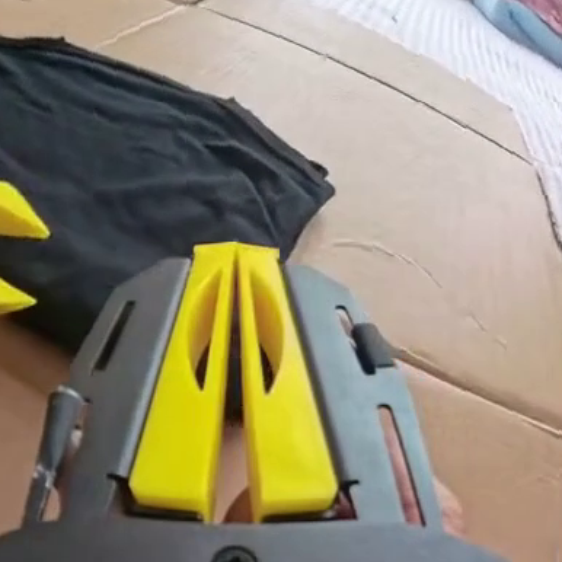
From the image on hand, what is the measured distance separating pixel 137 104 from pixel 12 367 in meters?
0.314

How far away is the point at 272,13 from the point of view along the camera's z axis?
0.751 meters

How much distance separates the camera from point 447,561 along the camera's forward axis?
48 millimetres

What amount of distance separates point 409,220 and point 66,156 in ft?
1.240

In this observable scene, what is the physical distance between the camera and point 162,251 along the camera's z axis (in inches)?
12.40

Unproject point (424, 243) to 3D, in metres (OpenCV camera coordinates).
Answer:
(0.163, -0.040, 0.449)

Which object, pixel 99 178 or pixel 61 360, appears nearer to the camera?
pixel 61 360

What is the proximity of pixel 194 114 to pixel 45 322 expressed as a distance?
295 millimetres

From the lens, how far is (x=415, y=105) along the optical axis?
679mm

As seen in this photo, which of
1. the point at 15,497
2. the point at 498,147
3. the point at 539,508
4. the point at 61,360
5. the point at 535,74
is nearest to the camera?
the point at 15,497

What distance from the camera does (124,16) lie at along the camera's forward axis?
0.576m

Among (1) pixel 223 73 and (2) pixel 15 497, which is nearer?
(2) pixel 15 497

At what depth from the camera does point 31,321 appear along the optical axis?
0.856ft

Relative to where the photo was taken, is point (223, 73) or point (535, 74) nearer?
point (223, 73)

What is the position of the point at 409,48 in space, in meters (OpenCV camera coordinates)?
(0.357, -0.608, 0.961)

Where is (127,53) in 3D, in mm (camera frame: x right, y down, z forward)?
(-217, -327, 504)

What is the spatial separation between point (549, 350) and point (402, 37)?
960 millimetres

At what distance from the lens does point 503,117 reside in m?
0.827

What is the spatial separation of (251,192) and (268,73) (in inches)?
11.95

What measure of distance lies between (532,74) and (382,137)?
4.154ft

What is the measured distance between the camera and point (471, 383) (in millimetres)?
356

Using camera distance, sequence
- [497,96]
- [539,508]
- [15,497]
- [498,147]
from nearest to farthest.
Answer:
[15,497] < [539,508] < [498,147] < [497,96]

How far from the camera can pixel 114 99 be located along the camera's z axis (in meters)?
0.408
